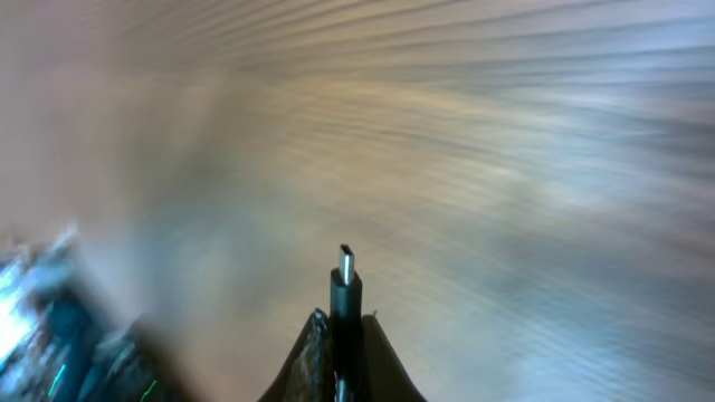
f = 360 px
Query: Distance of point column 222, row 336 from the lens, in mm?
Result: 325 millimetres
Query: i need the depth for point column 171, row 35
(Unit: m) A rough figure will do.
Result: 0.28 metres
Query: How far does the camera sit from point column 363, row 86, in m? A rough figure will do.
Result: 0.17 metres
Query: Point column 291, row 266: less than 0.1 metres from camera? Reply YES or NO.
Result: NO
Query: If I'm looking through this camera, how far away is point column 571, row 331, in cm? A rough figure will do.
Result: 14 centimetres
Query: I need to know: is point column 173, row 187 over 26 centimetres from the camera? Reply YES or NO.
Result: YES
